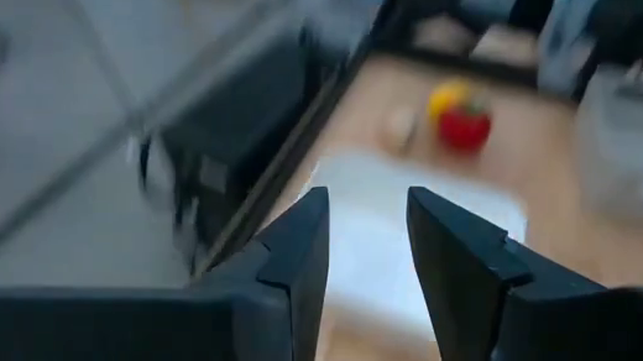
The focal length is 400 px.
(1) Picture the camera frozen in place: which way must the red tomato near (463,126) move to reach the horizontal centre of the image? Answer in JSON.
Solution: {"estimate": "left"}
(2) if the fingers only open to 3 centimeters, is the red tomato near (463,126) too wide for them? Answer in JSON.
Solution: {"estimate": true}
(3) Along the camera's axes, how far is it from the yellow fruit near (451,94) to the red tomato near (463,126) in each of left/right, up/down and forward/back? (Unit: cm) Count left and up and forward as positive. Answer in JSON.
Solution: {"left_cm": -0.5, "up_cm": -4.3, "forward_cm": -2.9}
